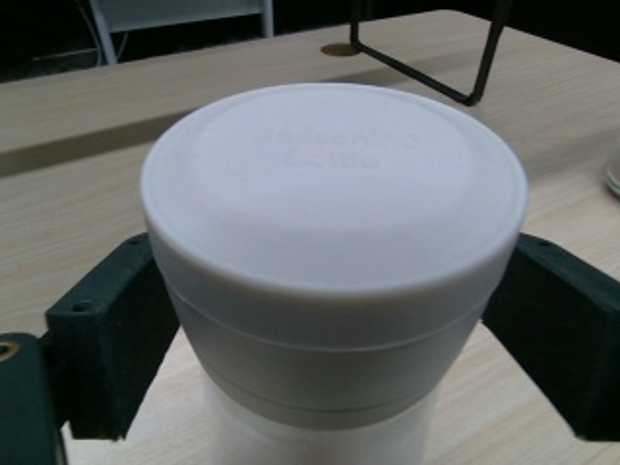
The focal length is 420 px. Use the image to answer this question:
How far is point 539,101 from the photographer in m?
0.395

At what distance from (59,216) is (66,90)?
0.695ft

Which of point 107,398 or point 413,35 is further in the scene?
point 413,35

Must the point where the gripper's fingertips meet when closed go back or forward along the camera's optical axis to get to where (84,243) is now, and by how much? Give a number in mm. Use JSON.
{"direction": "forward", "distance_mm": 129}

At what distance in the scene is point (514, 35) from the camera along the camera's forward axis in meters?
0.532

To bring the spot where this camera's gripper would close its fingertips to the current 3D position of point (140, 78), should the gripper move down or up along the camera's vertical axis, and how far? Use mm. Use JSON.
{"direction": "up", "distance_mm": 169}

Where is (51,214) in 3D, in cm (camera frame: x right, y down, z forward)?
(-16.5, -1.2, 26.2)

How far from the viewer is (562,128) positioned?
1.172ft

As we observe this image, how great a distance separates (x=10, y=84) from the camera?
0.415 meters

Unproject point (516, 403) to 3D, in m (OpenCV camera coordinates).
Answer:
(0.086, 0.072, 0.178)

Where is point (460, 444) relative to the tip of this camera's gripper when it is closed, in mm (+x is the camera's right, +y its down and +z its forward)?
(52, 75, 51)

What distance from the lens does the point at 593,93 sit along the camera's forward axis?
41.0 centimetres

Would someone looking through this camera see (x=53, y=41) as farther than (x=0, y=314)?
Yes

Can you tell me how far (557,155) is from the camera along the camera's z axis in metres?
0.324

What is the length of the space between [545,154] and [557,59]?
221mm

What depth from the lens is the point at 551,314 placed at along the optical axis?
0.077 metres

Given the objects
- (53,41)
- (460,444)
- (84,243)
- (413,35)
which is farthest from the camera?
(53,41)

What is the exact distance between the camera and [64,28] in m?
1.855

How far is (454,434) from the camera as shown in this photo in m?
0.168

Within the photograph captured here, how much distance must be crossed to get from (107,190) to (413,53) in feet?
1.283

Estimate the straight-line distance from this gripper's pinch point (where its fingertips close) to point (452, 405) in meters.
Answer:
0.105

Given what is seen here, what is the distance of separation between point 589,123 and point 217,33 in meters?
2.143

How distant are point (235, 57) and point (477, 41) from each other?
306mm

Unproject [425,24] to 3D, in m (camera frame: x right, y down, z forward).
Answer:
(0.162, -0.293, 0.595)

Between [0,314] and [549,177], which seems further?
[549,177]

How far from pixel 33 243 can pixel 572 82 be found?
49.3 cm

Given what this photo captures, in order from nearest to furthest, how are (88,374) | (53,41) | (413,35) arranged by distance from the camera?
1. (88,374)
2. (413,35)
3. (53,41)
